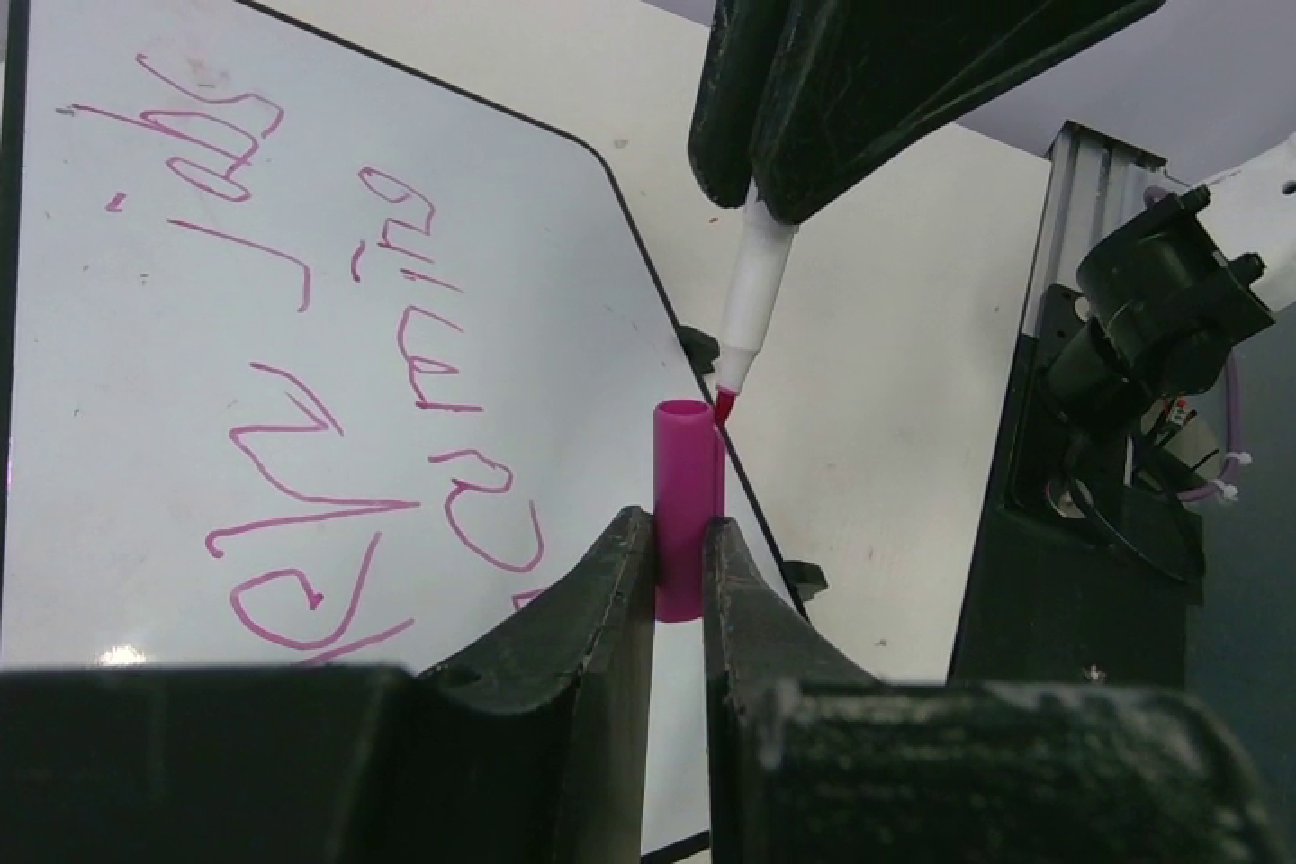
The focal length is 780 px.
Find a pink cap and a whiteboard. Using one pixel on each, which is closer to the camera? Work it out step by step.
Pink cap: pixel (686, 436), depth ≈ 13.8 cm
Whiteboard: pixel (348, 360), depth ≈ 29.2 cm
Depths: 13.8 < 29.2
Answer: pink cap
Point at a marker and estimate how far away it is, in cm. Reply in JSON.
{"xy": [765, 234], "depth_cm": 12.8}
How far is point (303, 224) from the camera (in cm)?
31.6
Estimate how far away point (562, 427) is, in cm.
34.6
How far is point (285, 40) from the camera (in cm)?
37.6
